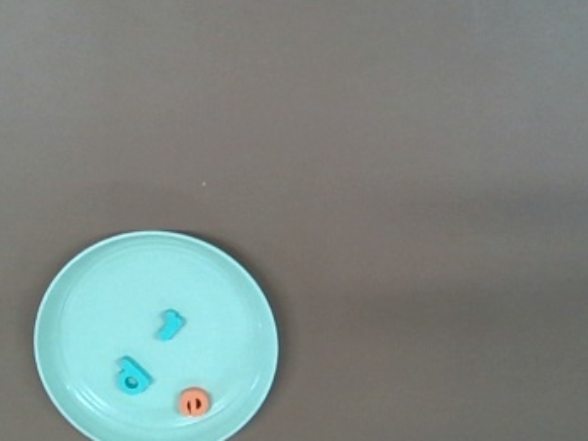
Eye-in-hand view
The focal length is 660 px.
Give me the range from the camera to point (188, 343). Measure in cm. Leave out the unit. 54.7
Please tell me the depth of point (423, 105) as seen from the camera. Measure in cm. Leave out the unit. 52.1
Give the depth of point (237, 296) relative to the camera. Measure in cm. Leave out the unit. 53.8
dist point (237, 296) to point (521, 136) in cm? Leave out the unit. 26.0
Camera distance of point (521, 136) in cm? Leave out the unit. 53.2
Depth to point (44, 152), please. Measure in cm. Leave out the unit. 50.7
